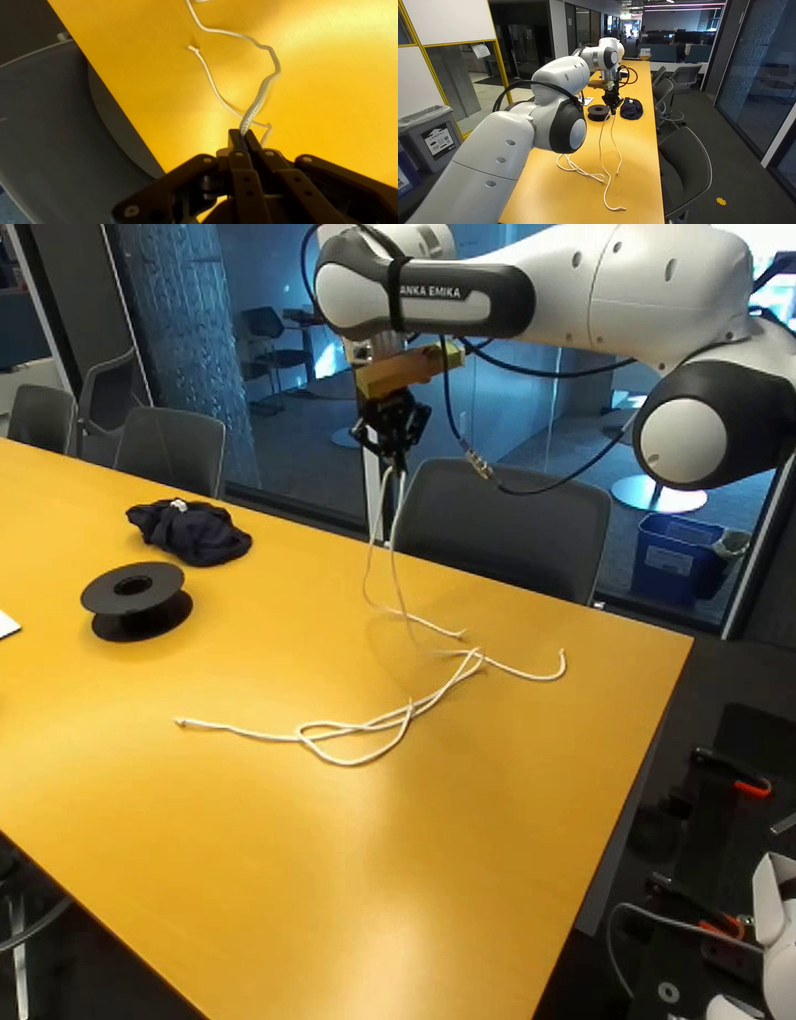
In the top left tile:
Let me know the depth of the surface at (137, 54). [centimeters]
~50.1 cm
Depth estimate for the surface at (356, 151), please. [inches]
~19.1 in
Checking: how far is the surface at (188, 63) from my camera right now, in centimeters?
~48.7 cm
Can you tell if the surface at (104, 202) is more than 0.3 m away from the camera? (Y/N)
Y
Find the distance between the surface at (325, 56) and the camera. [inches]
~17.1 in
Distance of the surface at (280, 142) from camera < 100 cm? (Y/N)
Y
